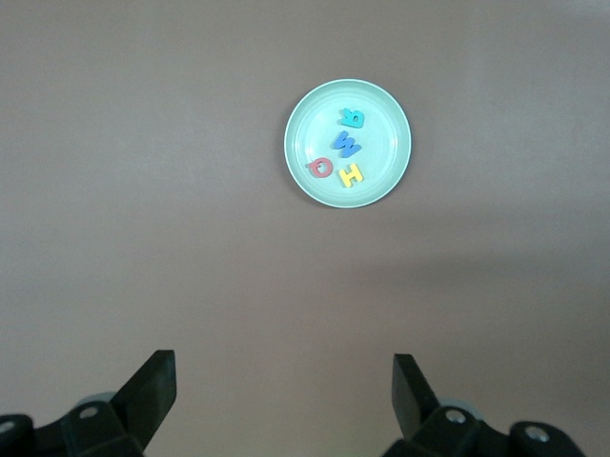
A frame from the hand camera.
depth reading for the plate seen at (315,129) (centimetres) = 59.7
pixel (498,23) z distance from camera (centimetres) = 57.6
camera range to pixel (420,131) (centimetres) = 60.0
pixel (262,32) z-depth (centimetres) = 58.3
pixel (386,320) range from camera (centimetres) = 64.6
pixel (132,313) distance from viewpoint (centimetres) = 65.0
lens-to-pixel (230,168) distance (centimetres) = 61.3
camera range to pixel (191,220) (centimetres) = 62.6
